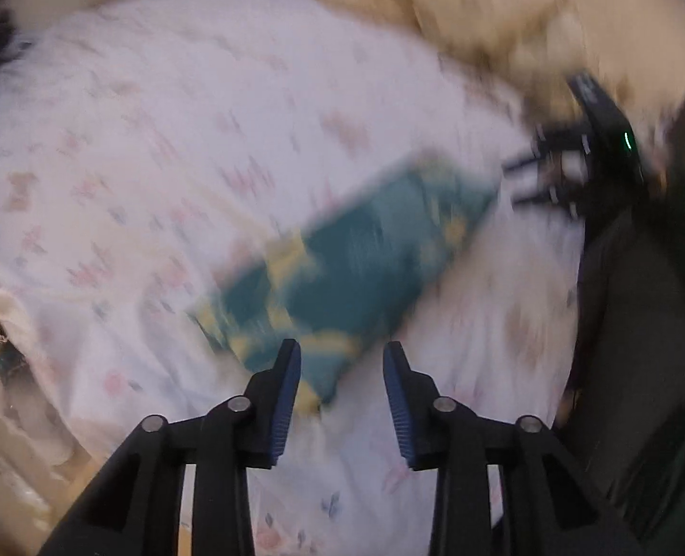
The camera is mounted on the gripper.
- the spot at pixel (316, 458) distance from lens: 7.7 inches.
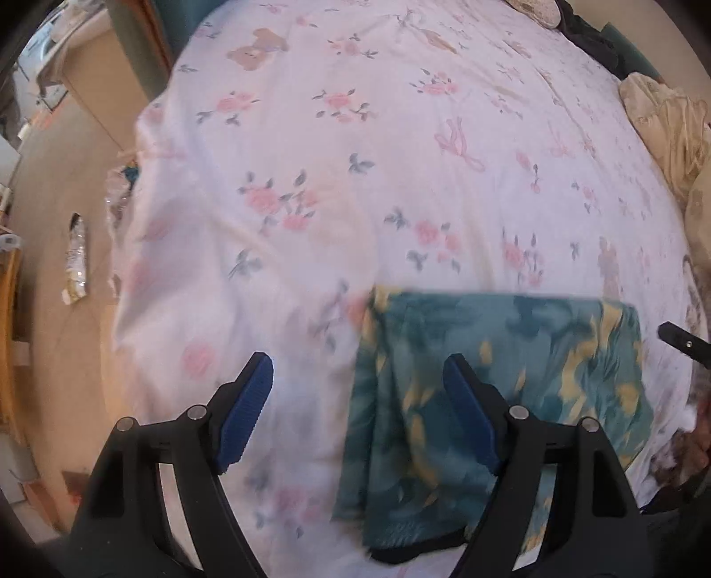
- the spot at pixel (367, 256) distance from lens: 6.4 inches.
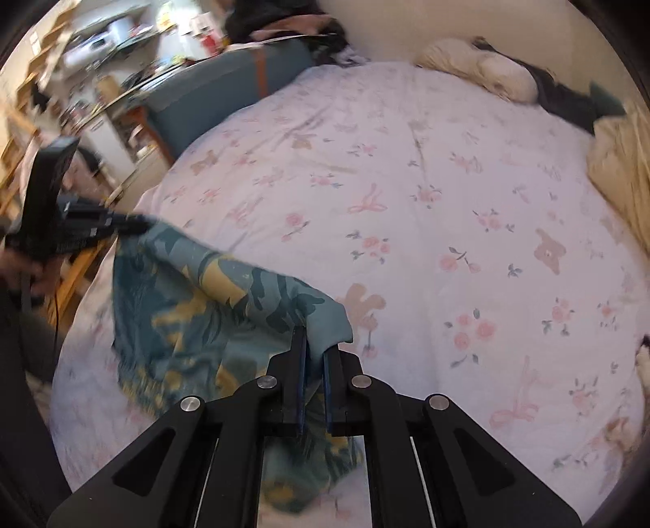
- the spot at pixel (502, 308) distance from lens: 7.2 inches.
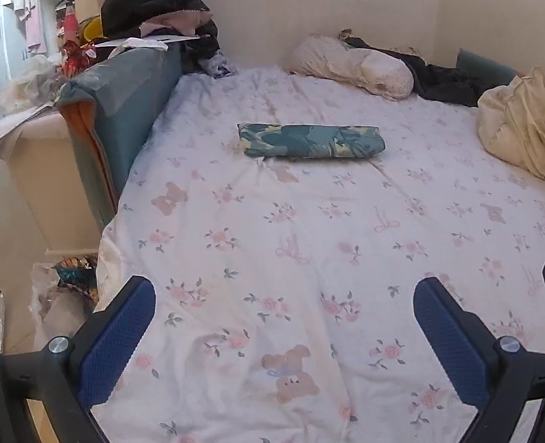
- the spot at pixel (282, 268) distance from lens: 15.4 inches.
